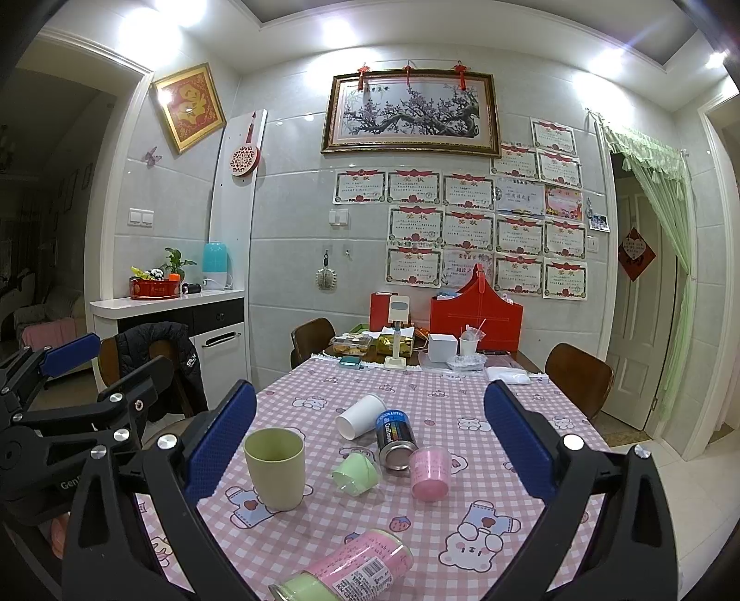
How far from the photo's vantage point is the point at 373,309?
4.373ft

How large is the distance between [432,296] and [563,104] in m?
1.481

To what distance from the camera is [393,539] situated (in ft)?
0.699

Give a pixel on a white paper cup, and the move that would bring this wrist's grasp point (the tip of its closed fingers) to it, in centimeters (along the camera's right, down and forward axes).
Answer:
(360, 416), offset (-1.7, 18.1, 38.2)

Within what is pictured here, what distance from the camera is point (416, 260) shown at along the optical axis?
141.0cm

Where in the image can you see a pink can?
(347, 573)

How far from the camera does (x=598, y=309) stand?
1.206 meters

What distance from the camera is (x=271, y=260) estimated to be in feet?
5.205

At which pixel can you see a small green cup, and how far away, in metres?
(355, 473), 0.346 metres

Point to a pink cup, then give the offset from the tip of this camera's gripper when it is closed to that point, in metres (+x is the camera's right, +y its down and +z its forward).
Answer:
(430, 472), offset (0.086, 0.202, 0.214)

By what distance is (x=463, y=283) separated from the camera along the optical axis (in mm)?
1367

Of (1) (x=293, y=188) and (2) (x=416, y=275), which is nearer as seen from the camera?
(2) (x=416, y=275)

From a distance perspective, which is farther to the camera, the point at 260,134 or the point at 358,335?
the point at 260,134

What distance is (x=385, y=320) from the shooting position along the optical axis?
1.315 metres

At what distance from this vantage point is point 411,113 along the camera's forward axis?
51.70 inches

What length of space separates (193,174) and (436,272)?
1564 mm

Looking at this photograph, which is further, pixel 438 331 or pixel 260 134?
pixel 260 134

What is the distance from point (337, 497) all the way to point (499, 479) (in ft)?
0.875

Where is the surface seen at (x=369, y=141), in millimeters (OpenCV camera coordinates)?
(6, -870, 1381)

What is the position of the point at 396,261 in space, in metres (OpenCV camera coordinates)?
(0.141, -0.202, 1.431)

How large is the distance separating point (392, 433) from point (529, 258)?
1.230 m

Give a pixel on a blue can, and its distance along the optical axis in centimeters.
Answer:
[394, 439], 41.6 centimeters
